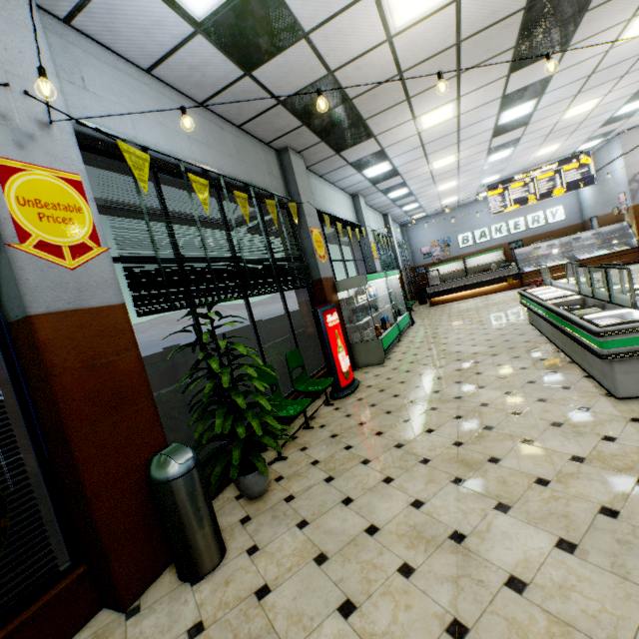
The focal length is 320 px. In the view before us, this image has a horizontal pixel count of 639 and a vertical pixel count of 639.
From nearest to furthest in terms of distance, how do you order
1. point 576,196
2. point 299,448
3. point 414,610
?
point 414,610
point 299,448
point 576,196

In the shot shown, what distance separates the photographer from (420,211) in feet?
57.7

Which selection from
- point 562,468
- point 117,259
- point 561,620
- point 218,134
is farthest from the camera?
point 218,134

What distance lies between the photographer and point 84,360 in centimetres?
241

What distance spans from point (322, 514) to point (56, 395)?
2.28 metres

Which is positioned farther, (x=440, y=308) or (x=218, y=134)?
(x=440, y=308)

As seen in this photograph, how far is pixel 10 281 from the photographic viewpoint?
7.13 ft

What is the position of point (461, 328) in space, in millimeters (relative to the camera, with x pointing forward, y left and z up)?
(8883, -3956, -264)

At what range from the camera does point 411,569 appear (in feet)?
6.79

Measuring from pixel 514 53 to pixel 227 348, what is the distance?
22.2 feet

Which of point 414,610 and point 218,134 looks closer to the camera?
point 414,610

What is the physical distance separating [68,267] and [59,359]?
28.0 inches

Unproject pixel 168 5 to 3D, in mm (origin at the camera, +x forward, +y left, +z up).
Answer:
(3152, 1492, 3098)

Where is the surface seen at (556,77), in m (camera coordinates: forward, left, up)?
(6.60, -4.90, 5.00)

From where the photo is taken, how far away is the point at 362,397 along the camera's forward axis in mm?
5469

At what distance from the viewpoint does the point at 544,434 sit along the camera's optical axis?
313 cm

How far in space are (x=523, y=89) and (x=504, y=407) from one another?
22.7 ft

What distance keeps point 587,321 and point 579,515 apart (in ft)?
7.79

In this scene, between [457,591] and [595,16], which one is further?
[595,16]

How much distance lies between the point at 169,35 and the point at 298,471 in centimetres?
501

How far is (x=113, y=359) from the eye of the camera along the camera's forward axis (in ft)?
8.53

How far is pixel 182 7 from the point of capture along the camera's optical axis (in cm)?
321

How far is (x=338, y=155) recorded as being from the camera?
764 cm
